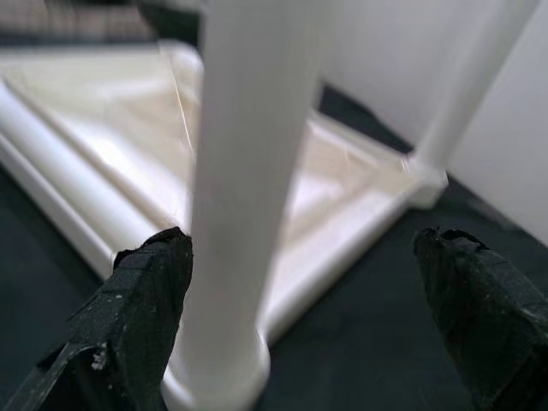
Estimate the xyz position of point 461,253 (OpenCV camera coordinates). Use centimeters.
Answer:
(4.4, 1.2, 8.3)

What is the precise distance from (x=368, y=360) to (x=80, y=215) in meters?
0.228

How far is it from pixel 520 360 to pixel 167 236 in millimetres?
84

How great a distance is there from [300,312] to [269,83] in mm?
189

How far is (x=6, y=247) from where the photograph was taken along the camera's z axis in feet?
0.833

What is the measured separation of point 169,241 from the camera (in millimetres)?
94

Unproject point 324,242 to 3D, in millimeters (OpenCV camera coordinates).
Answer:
(40, 34, 289)

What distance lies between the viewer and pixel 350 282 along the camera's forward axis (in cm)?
28.7

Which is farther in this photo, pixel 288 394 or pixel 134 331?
pixel 288 394

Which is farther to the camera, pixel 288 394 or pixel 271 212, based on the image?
pixel 288 394

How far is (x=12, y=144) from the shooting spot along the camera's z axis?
1.009 ft

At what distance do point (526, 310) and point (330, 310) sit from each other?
207 millimetres

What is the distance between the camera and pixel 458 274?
81mm

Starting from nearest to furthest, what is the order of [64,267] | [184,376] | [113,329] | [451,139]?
[113,329] < [184,376] < [64,267] < [451,139]

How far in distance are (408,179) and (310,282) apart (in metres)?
0.218

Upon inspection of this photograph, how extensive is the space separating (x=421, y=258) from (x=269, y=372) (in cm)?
14.8

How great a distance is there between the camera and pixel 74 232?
0.843 ft

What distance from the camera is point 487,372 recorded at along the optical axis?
0.070 m

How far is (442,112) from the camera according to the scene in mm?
371

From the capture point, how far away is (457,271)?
0.081m

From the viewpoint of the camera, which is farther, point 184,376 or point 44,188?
point 44,188

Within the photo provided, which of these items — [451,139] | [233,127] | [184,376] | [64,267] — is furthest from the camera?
[451,139]

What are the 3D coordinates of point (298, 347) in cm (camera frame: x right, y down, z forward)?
(1.5, 9.6, 23.0)
